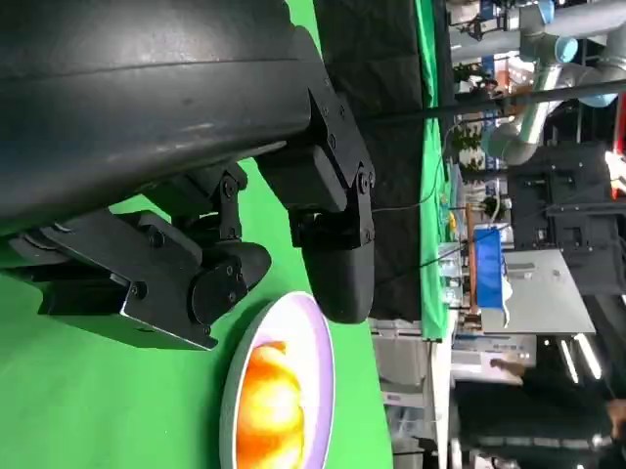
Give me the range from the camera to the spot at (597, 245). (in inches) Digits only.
83.2
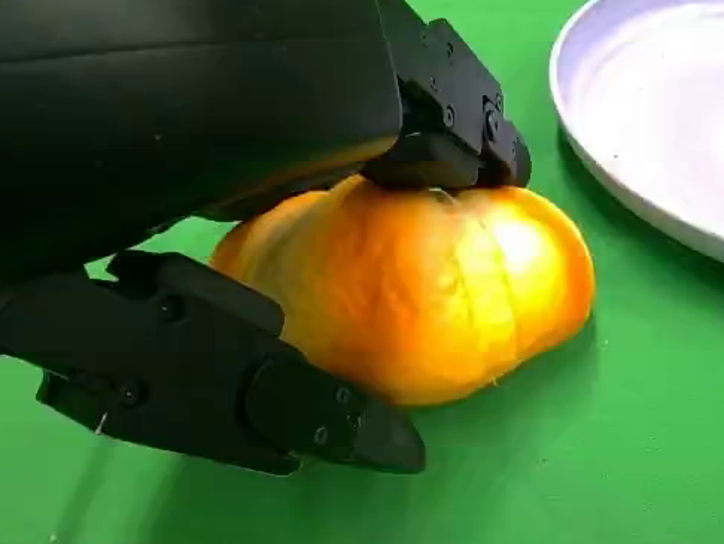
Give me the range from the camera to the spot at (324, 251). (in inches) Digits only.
5.1
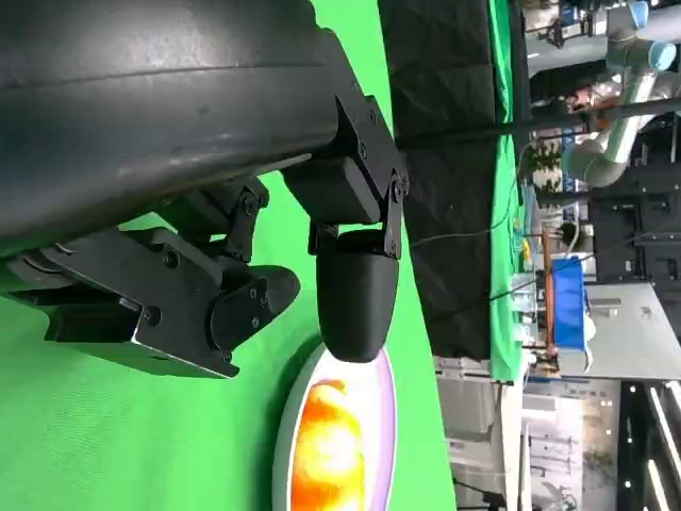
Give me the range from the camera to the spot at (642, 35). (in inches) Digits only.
51.7
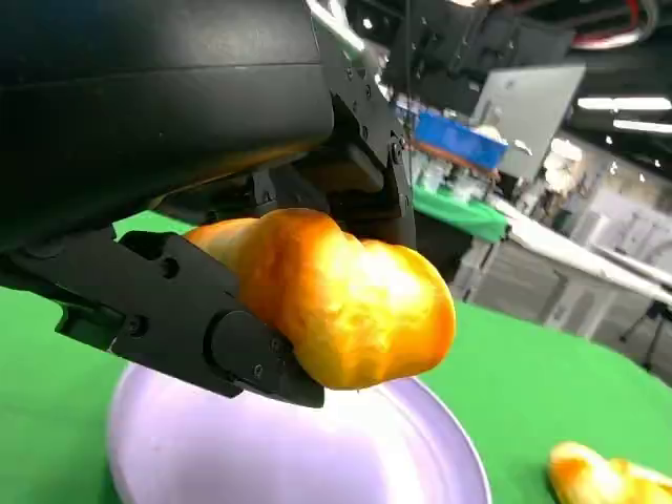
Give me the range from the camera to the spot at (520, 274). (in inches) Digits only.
111.1
